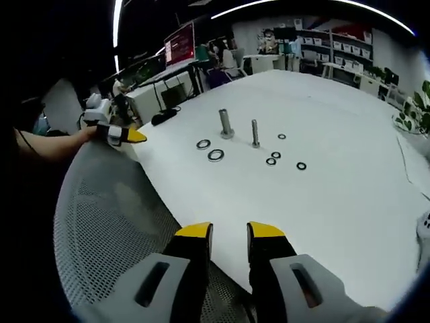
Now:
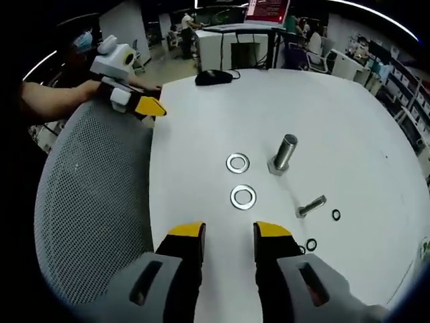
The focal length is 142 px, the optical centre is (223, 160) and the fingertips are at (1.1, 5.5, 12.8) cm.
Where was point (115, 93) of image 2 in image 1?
[111, 129]
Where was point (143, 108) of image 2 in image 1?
[132, 136]
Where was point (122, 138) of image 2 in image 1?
[120, 165]
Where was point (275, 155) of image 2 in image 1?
[223, 132]
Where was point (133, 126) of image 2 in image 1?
[125, 156]
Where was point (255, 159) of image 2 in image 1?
[212, 139]
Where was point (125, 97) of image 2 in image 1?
[119, 131]
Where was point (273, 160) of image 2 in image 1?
[222, 132]
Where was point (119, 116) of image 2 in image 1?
[113, 151]
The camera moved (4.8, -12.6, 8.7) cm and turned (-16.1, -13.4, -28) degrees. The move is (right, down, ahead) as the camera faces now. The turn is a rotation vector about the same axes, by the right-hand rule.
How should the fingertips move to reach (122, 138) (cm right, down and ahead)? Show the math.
Same point in image 1: (120, 165)
Lens distortion: large, but it mostly cancels out here
With the camera's turn undone = (120, 165) rotated by (16.1, 13.4, 28) degrees = (176, 88)
Parallax in x = 176 - 122 = 54 px
Pixels from centre = 176 - 223 = -47 px
Depth = (focal length · move right - pixels from centre · move ahead) / parallax = (142 · 4.8 - (-47) · 8.7) / 54 = (681.6 - (-408.9)) / 54 = 1090.5 / 54 = 20.2 cm
Right of the camera ≈ -17.7 cm
Down from the camera ≈ -4.0 cm
Offset = (right, down, depth) - fingertips = (-17.7, -4.0, 20.2) - (1.1, 5.5, 12.8) = (-18.8, -9.5, 7.4) cm
Between the fingers? no
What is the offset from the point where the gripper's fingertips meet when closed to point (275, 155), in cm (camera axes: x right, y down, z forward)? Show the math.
Same point in image 1: (223, 132)
Lens distortion: small
With the camera's turn undone = (223, 132) rotated by (16.1, 13.4, 28) degrees = (283, 99)
Parallax in y = 99 - 155 = -56 px
Pixels from centre = 99 - 160 = -61 px
Depth = (focal length · move down - pixels from centre · move ahead) / parallax = (142 · (-12.6) - (-61) · 8.7) / (-56) = (-1789.2 - (-530.7)) / (-56) = -1258.5 / (-56) = 22.5 cm
Right of the camera ≈ 8.6 cm
Down from the camera ≈ -1.0 cm
Offset = (right, down, depth) - fingertips = (8.6, -1.0, 22.5) - (1.1, 5.5, 12.8) = (7.5, -6.5, 9.7) cm
Between the fingers? no
